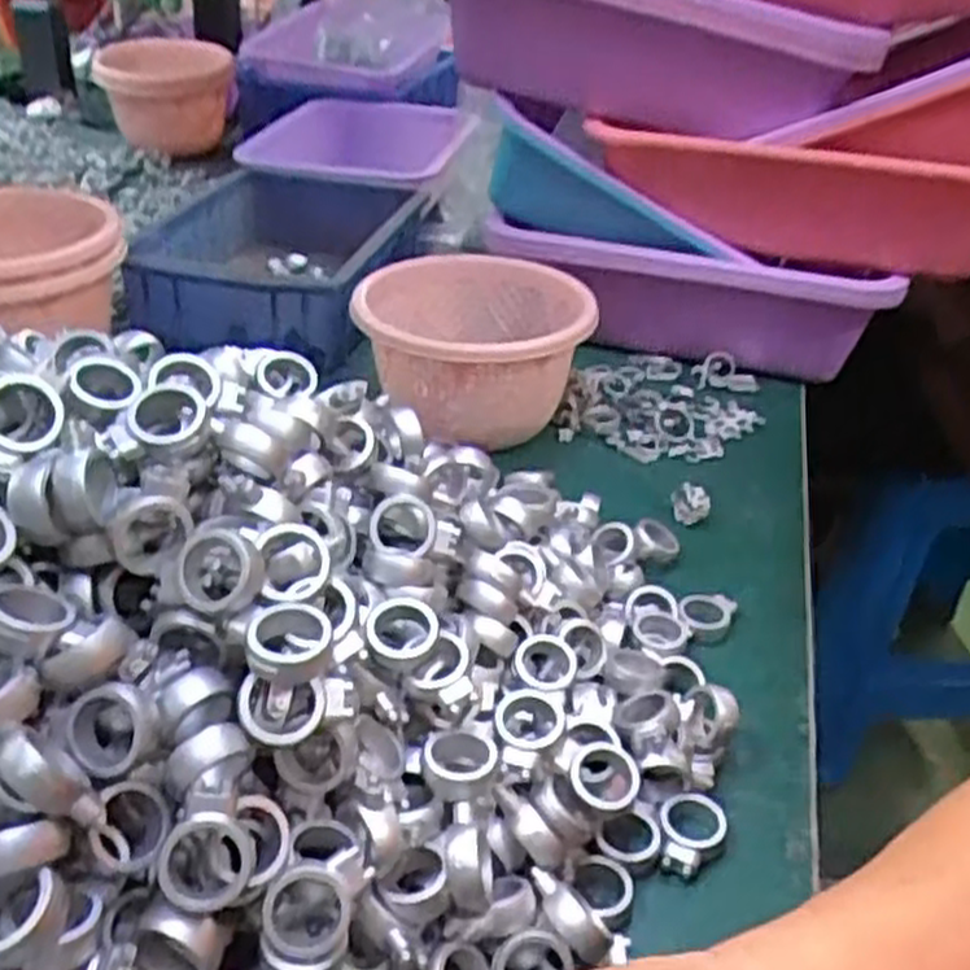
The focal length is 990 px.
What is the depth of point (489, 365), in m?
0.568
